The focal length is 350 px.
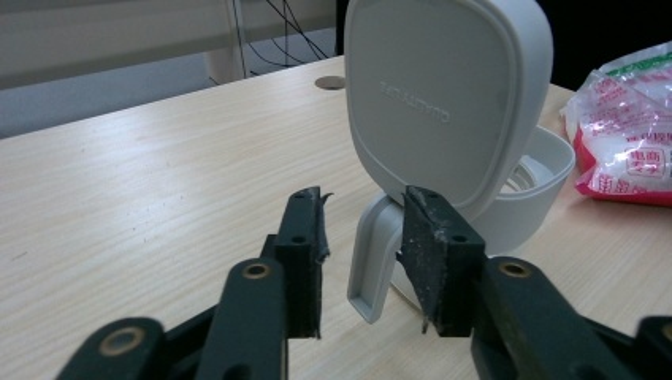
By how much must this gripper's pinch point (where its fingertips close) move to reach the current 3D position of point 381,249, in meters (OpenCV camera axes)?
(0.011, 0.019, 0.040)

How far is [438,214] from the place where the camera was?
8.8 centimetres

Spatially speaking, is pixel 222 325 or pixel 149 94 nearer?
pixel 222 325

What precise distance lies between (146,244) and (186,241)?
0.028m

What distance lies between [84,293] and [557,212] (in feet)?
1.149

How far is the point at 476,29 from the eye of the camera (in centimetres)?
8.7

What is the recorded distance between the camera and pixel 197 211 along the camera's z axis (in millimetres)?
275

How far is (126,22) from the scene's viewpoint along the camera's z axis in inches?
49.56

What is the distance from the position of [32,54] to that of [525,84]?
1.603 meters

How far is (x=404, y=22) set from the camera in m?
0.106

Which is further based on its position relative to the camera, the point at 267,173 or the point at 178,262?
the point at 267,173

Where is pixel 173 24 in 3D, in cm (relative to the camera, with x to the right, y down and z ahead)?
(-64.1, -65.5, 134.7)

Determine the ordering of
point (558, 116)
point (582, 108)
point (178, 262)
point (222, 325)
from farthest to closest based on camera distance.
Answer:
point (558, 116) > point (582, 108) > point (178, 262) > point (222, 325)

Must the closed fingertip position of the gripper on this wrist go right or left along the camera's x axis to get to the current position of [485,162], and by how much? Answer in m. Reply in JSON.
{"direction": "right", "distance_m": 0.035}

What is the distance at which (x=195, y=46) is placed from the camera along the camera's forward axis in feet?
4.727

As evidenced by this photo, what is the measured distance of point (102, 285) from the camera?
0.721ft

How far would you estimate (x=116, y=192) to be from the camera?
0.952 ft

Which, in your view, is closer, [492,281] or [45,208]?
[492,281]

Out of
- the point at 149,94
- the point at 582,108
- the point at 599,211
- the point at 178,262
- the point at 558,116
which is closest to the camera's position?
the point at 178,262

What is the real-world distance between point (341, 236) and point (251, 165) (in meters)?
0.122

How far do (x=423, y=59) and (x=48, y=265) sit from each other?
0.271m

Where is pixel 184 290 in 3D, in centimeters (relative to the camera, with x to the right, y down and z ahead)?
(-9.7, 6.4, 21.9)

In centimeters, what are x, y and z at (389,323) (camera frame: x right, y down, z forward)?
(3.2, 8.0, 20.5)

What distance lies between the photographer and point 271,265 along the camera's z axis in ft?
0.239

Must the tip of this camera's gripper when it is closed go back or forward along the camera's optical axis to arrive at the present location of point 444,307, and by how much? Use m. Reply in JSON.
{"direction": "back", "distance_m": 0.036}

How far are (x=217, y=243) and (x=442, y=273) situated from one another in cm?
20.7

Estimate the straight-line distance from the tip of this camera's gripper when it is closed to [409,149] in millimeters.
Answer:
28
